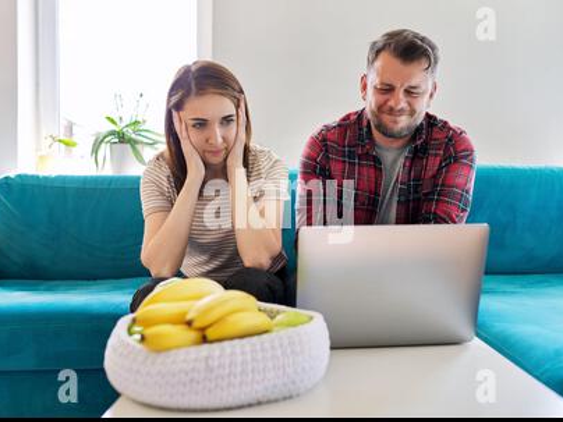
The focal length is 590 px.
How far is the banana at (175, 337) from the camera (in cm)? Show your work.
Edge pixels: (141, 342), (200, 331)
Actual size ~ 6.6 cm
Size in the image = sqrt((200 - 141)**2 + (342 - 331)**2) = 60 px
Distance from the camera = focal length * actual size / size in the image = 590 * 6.6 / 60 = 64.9 cm
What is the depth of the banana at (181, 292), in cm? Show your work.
Edge pixels: (143, 299), (224, 289)
Actual size ~ 10.2 cm
Size in the image = sqrt((224 - 143)**2 + (299 - 289)**2) = 82 px
Distance from the camera = focal length * actual size / size in the image = 590 * 10.2 / 82 = 73.4 cm
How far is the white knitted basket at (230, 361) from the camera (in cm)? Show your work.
Edge pixels: (102, 364), (329, 359)
Actual size ~ 24.9 cm
Size in the image = sqrt((329 - 102)**2 + (364 - 359)**2) = 227 px
Distance from the camera = focal length * actual size / size in the image = 590 * 24.9 / 227 = 64.7 cm
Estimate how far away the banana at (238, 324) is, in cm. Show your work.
Edge pixels: (203, 333), (272, 320)
Actual size ~ 7.8 cm
Size in the image = sqrt((272 - 203)**2 + (333 - 320)**2) = 70 px
Distance from the camera = focal length * actual size / size in the image = 590 * 7.8 / 70 = 65.7 cm
